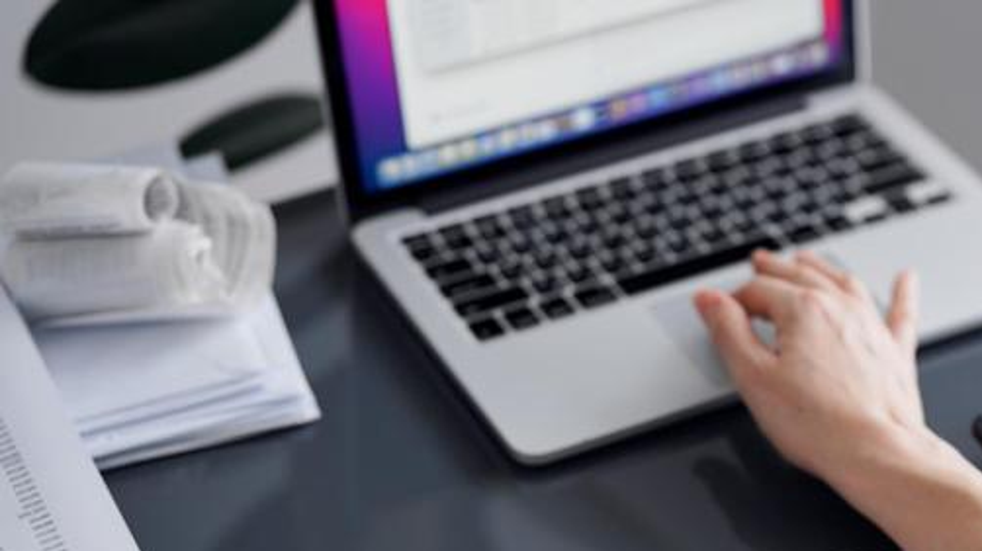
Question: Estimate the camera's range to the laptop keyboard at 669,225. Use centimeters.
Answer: 135.6 centimeters or so.

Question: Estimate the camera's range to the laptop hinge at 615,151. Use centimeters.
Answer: 139.2 centimeters or so.

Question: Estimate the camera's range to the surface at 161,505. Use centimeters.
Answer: 121.9 centimeters or so.

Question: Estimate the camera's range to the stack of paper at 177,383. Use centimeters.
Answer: 124.0 centimeters or so.

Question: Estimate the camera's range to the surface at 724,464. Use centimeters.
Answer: 125.4 centimeters or so.

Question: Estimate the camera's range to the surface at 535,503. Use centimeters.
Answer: 122.5 centimeters or so.

